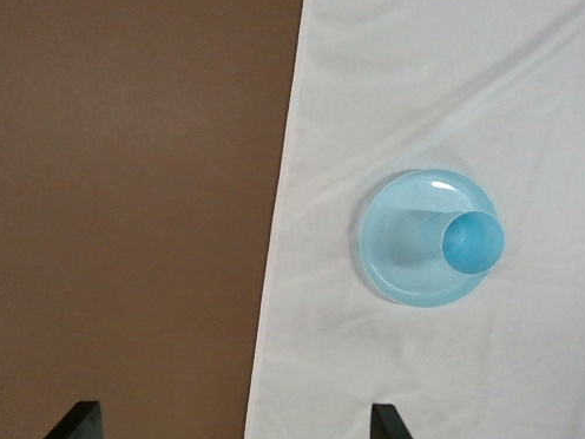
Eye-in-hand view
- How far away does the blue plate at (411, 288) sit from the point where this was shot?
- The camera sees the blue plate at (411, 288) at a depth of 62.0 cm.
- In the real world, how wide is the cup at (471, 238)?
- The cup at (471, 238) is approximately 7.2 cm in width.
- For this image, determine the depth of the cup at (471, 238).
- The distance from the camera to the cup at (471, 238) is 53.8 cm.
